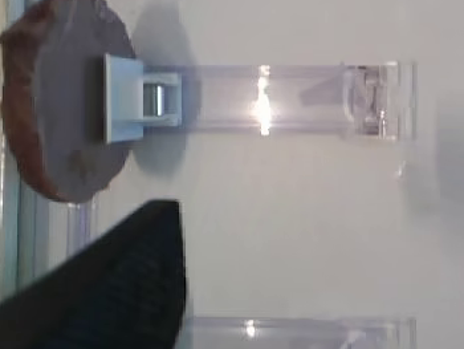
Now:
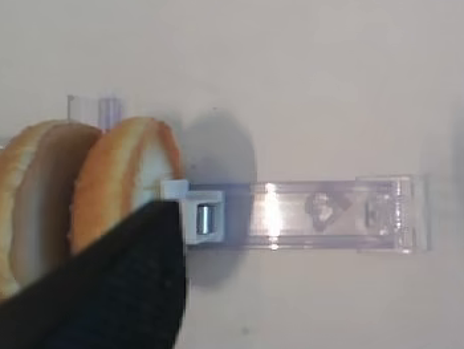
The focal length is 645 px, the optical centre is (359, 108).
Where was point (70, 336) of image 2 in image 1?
on the gripper
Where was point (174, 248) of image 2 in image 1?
on the gripper
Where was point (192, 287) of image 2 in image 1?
out of view
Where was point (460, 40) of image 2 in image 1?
out of view
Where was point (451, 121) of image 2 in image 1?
out of view
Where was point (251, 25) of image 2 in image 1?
out of view
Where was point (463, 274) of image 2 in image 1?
out of view
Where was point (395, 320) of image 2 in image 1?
out of view
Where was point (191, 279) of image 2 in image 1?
out of view
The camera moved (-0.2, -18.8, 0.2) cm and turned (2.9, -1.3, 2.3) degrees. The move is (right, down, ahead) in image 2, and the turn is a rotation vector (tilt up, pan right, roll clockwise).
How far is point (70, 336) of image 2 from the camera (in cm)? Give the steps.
In image 1: it moves with the camera, so can't triangulate
Estimated depth ≈ 7.8 cm
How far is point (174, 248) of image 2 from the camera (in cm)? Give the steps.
In image 1: it moves with the camera, so can't triangulate
Estimated depth ≈ 11.5 cm
